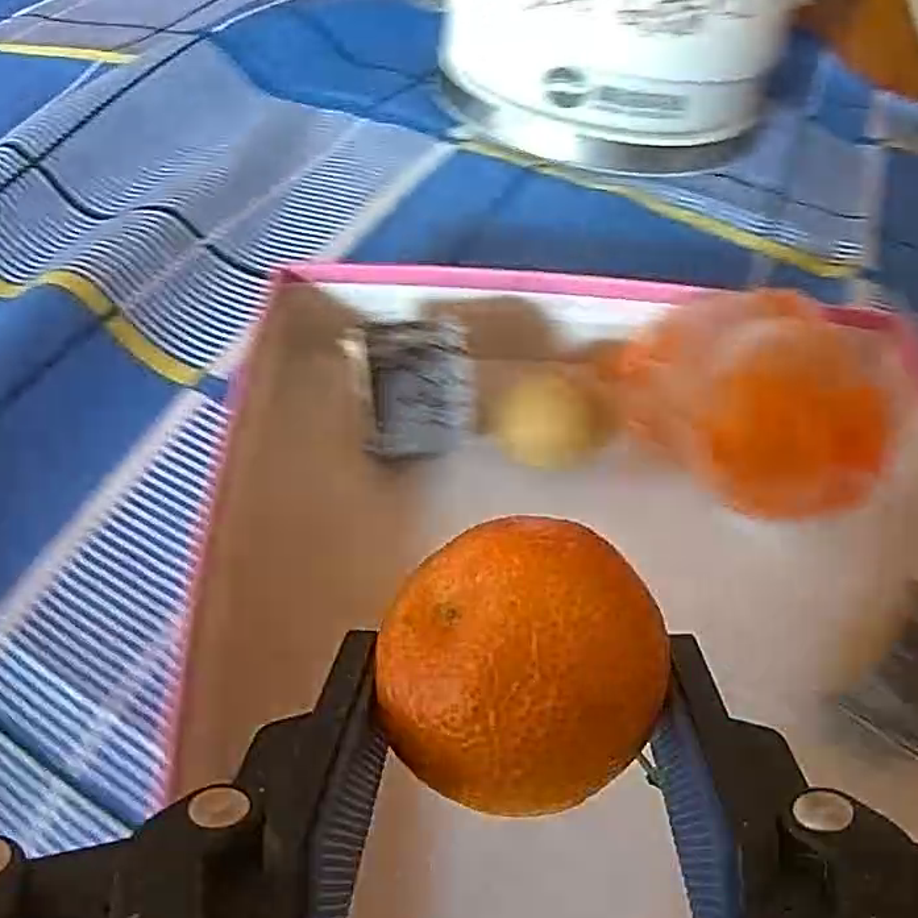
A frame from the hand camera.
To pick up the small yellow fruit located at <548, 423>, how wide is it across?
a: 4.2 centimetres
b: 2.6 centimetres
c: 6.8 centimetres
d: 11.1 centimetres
b
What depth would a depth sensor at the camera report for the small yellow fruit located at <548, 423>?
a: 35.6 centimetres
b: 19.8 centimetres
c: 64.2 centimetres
b
